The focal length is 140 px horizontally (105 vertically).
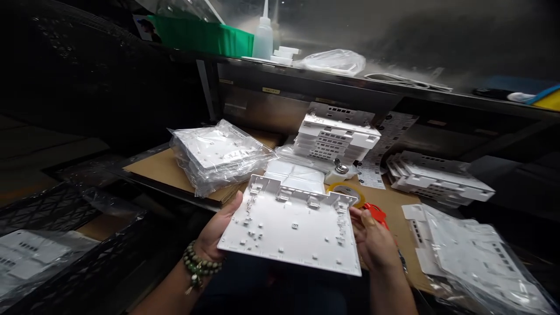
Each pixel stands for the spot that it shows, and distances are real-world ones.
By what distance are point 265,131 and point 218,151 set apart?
0.450 metres

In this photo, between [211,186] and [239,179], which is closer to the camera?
[211,186]

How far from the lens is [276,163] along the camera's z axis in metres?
0.555

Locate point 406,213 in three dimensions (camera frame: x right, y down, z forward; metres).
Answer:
(0.417, 0.234, 0.442)

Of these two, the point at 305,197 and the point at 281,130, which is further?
the point at 281,130

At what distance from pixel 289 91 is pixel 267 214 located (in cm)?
62.9

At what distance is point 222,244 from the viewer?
0.206 meters

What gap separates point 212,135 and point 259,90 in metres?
0.412

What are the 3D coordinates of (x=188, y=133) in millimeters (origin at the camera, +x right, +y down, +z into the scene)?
(-262, -98, 402)

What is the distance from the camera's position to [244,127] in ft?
2.570

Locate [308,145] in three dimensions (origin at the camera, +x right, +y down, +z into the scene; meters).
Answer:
(0.109, -0.060, 0.487)

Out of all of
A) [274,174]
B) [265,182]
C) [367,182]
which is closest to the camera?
[265,182]

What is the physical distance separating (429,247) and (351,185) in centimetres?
25.0

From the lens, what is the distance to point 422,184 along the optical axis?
47.2 cm

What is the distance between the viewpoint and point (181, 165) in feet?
1.167

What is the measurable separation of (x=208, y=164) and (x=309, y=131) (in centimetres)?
30.7

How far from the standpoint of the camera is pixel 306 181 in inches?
19.14

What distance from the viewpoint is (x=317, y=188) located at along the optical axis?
1.527ft

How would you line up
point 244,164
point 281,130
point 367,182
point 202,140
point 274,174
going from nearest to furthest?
point 244,164 → point 202,140 → point 274,174 → point 367,182 → point 281,130

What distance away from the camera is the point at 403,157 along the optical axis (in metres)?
0.560

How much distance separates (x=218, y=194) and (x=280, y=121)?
581mm

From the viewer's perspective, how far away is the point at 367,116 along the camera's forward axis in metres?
0.472
